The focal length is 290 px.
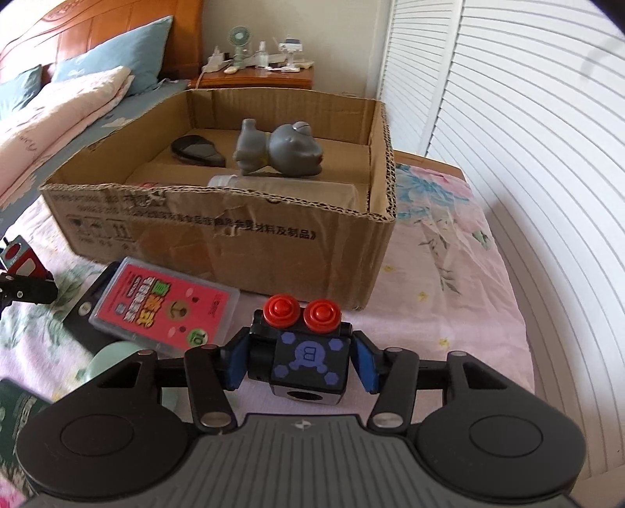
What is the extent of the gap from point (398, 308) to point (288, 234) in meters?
0.09

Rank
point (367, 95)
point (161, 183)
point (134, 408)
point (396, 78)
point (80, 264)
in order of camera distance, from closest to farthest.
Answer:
point (134, 408)
point (80, 264)
point (161, 183)
point (396, 78)
point (367, 95)

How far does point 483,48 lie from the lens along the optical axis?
34.2 cm

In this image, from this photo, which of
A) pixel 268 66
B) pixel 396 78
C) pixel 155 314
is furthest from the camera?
pixel 268 66

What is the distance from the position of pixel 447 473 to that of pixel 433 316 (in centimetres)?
15.7

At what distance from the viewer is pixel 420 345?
166 millimetres

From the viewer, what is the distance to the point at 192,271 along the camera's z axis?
0.18 metres

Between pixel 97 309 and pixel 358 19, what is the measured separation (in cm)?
147.3

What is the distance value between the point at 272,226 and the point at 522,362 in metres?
0.19

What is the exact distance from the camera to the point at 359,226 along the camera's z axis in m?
0.13

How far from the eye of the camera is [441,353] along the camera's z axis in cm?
16.1

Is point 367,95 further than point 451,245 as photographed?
Yes

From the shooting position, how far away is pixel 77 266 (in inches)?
7.60

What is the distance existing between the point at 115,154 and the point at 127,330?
0.18 metres

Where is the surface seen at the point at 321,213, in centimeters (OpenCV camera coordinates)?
(0.8, -2.5, 12.9)

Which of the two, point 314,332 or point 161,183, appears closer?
point 314,332

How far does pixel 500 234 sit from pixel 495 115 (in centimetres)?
20.5

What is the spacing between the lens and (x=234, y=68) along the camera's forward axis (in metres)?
0.94

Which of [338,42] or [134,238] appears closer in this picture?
[134,238]

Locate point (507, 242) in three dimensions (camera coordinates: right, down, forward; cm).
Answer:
(30.8, -3.8, 36.1)

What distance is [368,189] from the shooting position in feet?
0.81

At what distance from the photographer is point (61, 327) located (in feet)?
0.52

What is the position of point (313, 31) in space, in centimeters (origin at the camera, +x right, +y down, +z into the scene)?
(4.9, -108.9, 101.8)
